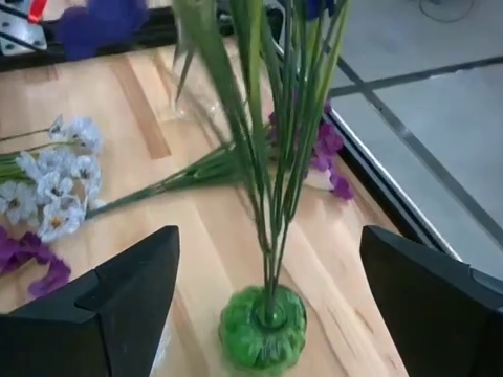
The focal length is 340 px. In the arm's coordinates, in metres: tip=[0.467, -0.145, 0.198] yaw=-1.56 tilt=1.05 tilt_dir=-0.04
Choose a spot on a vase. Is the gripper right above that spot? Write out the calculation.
Vase: at (263, 330)
Spot straight below the gripper: (239, 358)
Gap right in the picture ≈ 0.013 m
Gap up in the picture ≈ 0.013 m
Picture right, in the arm's axes = (cos(yaw), sin(yaw)) = (cos(-1.56), sin(-1.56)) = (0.011, -1.000)
Picture up, in the arm's axes = (-sin(yaw), cos(yaw)) = (1.000, 0.011)
Move = gap right × picture right + gap up × picture up = 0.013 × (0.011, -1.000) + 0.013 × (1.000, 0.011) = (0.013, -0.013) m
New position = tip + move = (0.467, -0.145) + (0.013, -0.013) = (0.480, -0.158) m
Distance to move = √(0.013² + (-0.013)²) = 0.018 m
Lined up (within 0.02 m)? 0.018 < 0.02, so yes
